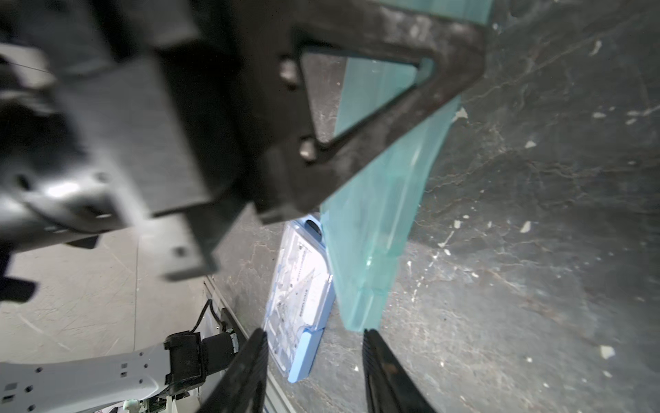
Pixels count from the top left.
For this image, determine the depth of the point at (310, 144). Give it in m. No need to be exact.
0.07 meters

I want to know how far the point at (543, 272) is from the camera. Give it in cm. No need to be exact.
13 centimeters

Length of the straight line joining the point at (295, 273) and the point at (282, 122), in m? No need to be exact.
0.24 meters

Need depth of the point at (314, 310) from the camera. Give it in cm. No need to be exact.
26 centimeters

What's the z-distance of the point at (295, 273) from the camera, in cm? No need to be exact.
29 centimeters

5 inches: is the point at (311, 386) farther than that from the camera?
Yes

